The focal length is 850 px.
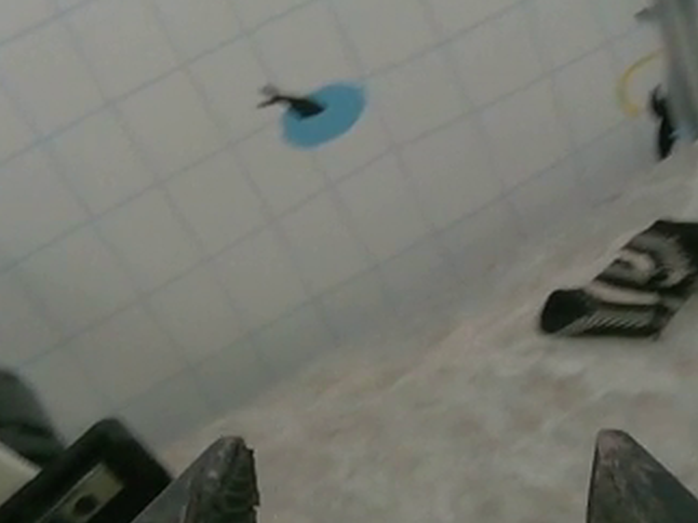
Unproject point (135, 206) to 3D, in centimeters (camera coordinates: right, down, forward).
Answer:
(-18.7, -5.0, 75.6)

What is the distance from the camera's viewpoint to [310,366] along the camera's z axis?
804mm

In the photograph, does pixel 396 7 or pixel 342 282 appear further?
pixel 342 282

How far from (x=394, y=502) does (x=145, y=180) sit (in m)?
0.345

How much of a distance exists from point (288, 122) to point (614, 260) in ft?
1.032

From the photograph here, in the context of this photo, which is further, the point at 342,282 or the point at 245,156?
the point at 342,282

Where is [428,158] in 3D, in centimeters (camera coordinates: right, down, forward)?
(7.9, -10.1, 82.2)

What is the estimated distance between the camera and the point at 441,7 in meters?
0.766

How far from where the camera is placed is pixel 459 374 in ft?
2.306

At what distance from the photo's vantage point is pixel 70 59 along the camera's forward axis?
692 millimetres

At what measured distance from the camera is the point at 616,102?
86.3 cm

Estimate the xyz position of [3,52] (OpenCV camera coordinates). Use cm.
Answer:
(-27.5, -16.6, 67.5)

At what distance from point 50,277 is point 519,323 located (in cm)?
40.8

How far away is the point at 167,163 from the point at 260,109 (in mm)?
94

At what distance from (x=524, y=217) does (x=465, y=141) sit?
113mm

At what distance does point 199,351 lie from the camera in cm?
82.9

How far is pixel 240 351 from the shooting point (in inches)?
33.14

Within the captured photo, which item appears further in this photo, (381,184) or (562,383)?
(381,184)

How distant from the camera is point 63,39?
68.4cm

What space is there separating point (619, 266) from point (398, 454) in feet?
0.791

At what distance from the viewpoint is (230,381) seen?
0.851 metres

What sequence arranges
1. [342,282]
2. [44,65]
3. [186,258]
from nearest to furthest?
[44,65]
[186,258]
[342,282]

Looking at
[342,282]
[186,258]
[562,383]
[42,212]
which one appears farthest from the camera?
[342,282]
